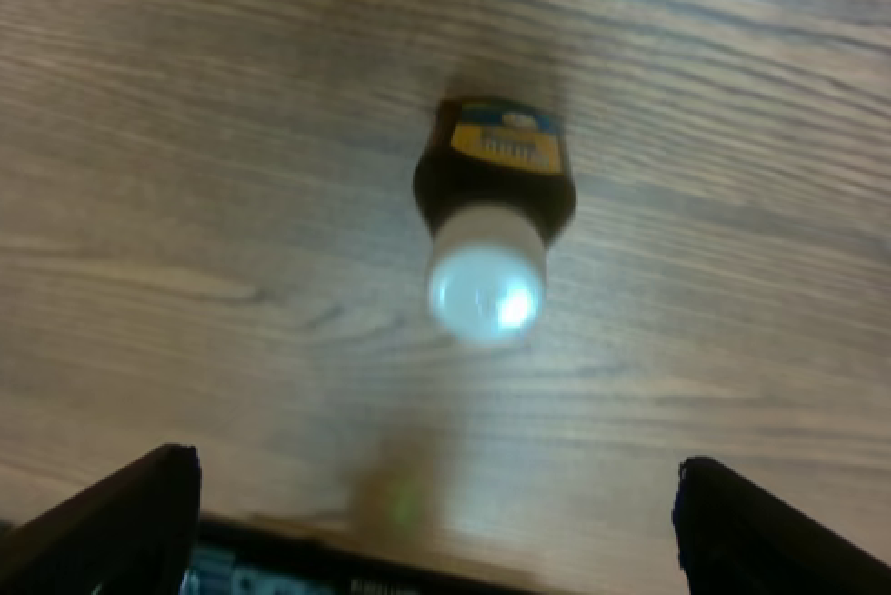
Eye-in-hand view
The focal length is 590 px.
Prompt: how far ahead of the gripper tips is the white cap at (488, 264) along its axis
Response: 5.3 cm

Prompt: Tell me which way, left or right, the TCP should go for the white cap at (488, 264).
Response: Right

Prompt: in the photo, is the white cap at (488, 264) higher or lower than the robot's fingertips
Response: Higher

